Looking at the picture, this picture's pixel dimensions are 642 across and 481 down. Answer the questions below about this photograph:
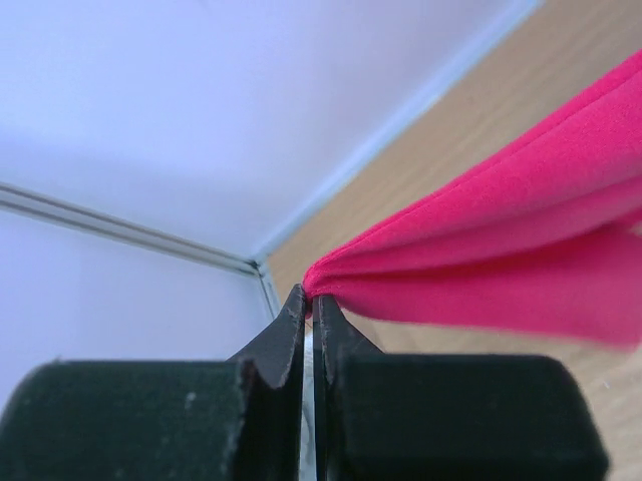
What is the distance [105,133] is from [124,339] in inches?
11.83

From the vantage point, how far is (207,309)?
741 mm

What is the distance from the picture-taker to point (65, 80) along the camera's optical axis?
0.49m

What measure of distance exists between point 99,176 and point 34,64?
180 millimetres

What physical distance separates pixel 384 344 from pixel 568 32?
0.54 m

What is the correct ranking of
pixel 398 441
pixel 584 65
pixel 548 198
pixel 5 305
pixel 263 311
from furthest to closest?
pixel 263 311 → pixel 584 65 → pixel 5 305 → pixel 548 198 → pixel 398 441

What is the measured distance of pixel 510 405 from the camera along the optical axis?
3.1 centimetres

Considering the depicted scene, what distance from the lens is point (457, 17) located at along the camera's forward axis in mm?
613

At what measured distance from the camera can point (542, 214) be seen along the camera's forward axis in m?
0.18

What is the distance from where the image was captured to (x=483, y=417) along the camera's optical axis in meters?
0.03

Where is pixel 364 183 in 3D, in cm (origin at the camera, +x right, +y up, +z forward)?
(8.0, 11.0, 73.7)

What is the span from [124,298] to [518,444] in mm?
679

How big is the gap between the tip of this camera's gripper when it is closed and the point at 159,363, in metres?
0.12

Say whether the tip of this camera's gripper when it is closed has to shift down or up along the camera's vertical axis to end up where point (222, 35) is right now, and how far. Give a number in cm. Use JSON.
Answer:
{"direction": "up", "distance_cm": 29.2}

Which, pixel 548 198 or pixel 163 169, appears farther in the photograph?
pixel 163 169

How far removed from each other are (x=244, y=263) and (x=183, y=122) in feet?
1.23

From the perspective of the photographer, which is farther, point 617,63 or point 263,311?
point 263,311

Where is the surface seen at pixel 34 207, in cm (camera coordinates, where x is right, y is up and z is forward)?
(-42.6, 5.2, 57.8)

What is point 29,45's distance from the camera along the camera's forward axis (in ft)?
1.48

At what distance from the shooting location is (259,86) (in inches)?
23.17

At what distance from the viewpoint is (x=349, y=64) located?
2.003 ft

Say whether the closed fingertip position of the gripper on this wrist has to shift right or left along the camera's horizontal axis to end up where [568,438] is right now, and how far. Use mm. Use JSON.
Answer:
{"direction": "right", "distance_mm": 22}

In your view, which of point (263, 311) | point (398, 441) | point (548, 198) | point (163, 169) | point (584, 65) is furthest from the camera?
point (263, 311)

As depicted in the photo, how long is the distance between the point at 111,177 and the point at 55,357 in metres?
0.28

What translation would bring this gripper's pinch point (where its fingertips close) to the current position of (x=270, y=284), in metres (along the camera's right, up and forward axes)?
(-0.108, -0.071, 0.700)

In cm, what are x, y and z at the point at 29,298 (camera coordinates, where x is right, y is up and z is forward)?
(-38.4, -7.3, 51.1)

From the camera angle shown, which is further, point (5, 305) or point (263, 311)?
point (263, 311)
